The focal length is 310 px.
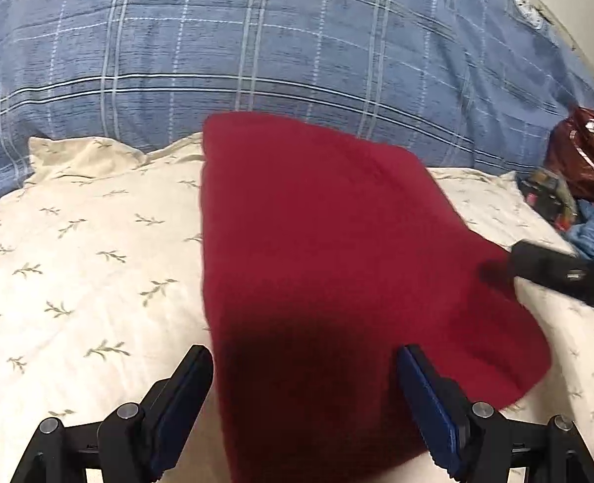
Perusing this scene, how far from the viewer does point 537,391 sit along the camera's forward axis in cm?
16.6

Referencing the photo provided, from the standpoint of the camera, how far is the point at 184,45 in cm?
26.2

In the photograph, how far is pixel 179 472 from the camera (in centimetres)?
10.3

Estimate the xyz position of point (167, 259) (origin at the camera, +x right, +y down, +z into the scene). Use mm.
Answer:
(-89, 11, 196)

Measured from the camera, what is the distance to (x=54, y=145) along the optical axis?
0.245m

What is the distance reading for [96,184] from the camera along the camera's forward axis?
0.828 feet

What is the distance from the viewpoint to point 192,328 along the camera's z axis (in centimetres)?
16.1

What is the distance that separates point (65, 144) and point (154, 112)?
0.109 m

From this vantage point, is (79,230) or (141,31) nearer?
(79,230)

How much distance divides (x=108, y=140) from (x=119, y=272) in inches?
7.12

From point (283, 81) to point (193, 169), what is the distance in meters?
0.141

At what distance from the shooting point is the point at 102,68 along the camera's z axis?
0.237 m

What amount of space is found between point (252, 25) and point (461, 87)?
30.2 centimetres

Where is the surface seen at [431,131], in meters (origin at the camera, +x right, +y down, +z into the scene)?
(0.192, -0.162, 0.393)

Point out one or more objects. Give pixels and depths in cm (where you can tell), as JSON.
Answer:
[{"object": "blue plaid duvet", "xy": [202, 29], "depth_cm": 26.1}, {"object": "dark red garment", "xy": [326, 252]}]

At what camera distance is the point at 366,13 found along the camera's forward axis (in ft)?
0.984

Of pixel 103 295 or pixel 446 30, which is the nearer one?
pixel 103 295

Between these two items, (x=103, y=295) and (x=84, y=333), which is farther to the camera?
(x=103, y=295)
